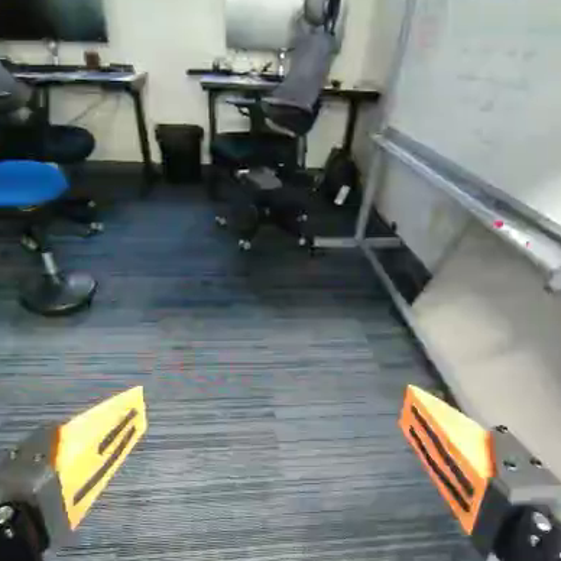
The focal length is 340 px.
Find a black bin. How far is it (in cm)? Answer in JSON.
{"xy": [181, 140], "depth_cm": 271.8}
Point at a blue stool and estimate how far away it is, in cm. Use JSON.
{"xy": [10, 188], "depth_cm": 120.4}
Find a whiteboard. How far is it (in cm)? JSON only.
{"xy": [557, 75], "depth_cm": 78.5}
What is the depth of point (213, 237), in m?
2.169
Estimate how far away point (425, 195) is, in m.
1.837
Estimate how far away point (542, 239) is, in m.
0.843
